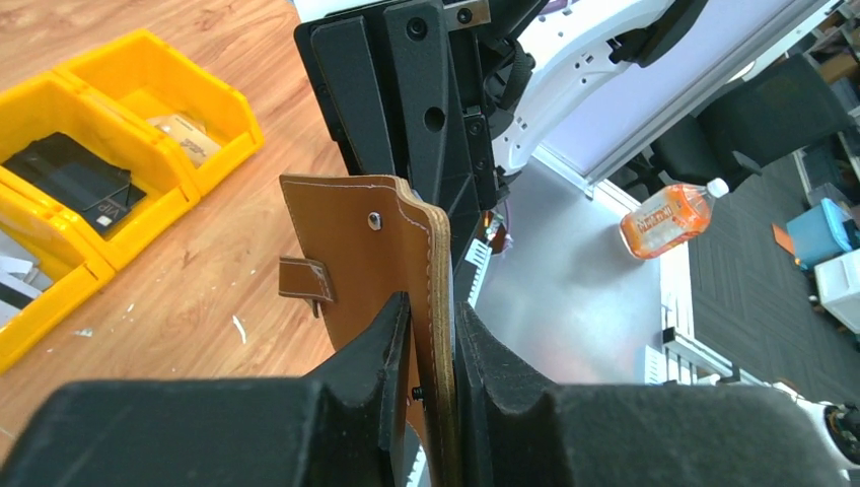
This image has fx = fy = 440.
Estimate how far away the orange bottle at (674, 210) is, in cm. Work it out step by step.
Real span ≈ 10.2 cm
Edge pixels: (663, 190), (689, 239)
Span in the image = sqrt((689 - 663)^2 + (239 - 190)^2) = 55 px
Depth = focal length * real span / span in the image = 440 * 10.2 / 55 = 81.6 cm
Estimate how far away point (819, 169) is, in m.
4.111
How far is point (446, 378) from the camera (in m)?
0.109
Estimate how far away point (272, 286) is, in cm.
52.1
